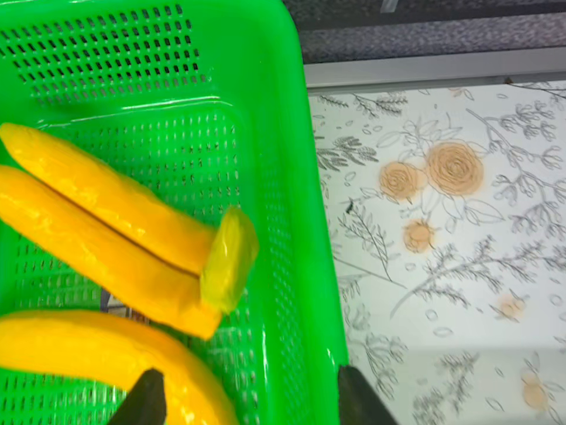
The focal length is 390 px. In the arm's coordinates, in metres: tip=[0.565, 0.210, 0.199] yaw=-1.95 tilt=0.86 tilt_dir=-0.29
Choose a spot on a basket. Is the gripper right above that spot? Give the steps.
Basket: at (286, 84)
Going straight down, the gripper lands at: (272, 361)
Offset right in the picture ≈ 0.012 m
Offset up in the picture ≈ 0.123 m
Picture right, in the arm's axes = (cos(yaw), sin(yaw)) = (cos(-1.95), sin(-1.95)) = (-0.370, -0.929)
Picture up, in the arm's axes = (-sin(yaw), cos(yaw)) = (0.929, -0.370)
Move = offset right × picture right + offset up × picture up = 0.012 × (-0.370, -0.929) + 0.123 × (0.929, -0.370) = (0.110, -0.057) m
Goal = tip + move = (0.565, 0.210) + (0.110, -0.057) = (0.675, 0.153) m
Length of the move = √(0.110² + (-0.057)²) = 0.124 m
Lined up (within 0.02 m)? 0.124 ≥ 0.02, so no
